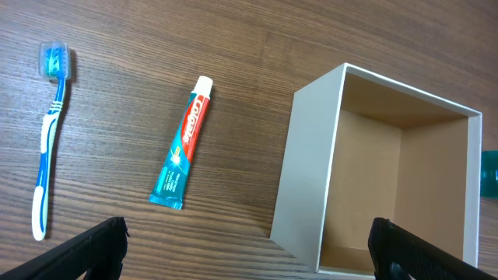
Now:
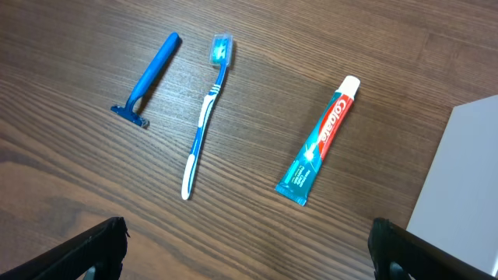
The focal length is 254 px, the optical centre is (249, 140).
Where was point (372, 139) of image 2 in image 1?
[234, 132]
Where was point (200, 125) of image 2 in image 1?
[43, 151]
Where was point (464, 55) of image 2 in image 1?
[295, 49]
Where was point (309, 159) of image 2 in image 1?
[176, 162]
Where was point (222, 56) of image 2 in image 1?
[56, 68]
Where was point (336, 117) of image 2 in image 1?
[195, 118]
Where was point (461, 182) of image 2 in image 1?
[302, 156]
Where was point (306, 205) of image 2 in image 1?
[184, 208]
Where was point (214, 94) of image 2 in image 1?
[56, 112]
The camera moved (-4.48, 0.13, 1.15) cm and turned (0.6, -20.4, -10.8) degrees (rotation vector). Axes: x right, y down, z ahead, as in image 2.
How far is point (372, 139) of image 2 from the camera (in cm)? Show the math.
Same point in image 1: (234, 132)
Lens distortion: small
Corrected for the turn = (234, 132) rotated by (-0.6, 20.4, 10.8) degrees = (328, 140)
Shift in x = 328 - 372 = -44 px
Pixels from centre = 328 - 249 = 79 px
Depth = (focal length · move right - pixels from centre · move ahead) / shift = (254 · (-4.48) - 79 · 1.15) / (-44) = (-1137.92 - 90.85) / (-44) = -1228.77 / (-44) = 27.9 cm
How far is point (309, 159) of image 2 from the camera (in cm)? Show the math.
Same point in image 1: (176, 162)
Lens distortion: small
Corrected for the turn = (176, 162) rotated by (-0.6, 20.4, 10.8) degrees = (265, 159)
Shift in x = 265 - 309 = -44 px
Pixels from centre = 265 - 249 = 16 px
Depth = (focal length · move right - pixels from centre · move ahead) / shift = (254 · (-4.48) - 16 · 1.15) / (-44) = (-1137.92 - 18.4) / (-44) = -1156.32 / (-44) = 26.3 cm
